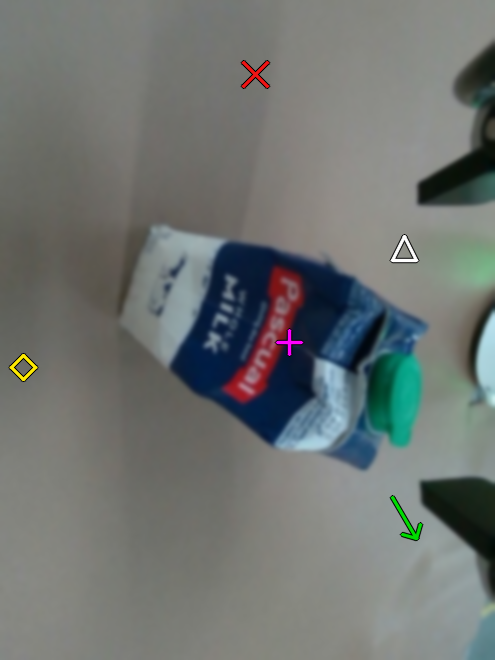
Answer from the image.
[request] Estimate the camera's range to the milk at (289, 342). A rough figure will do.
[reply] 17 centimetres
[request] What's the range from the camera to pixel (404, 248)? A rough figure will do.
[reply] 46 centimetres
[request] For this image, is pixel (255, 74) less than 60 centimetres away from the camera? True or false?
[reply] True
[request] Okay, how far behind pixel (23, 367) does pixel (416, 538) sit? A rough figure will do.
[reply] 37 centimetres
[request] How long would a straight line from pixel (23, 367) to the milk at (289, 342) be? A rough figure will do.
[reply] 20 centimetres
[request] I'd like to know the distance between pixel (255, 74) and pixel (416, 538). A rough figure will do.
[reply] 63 centimetres
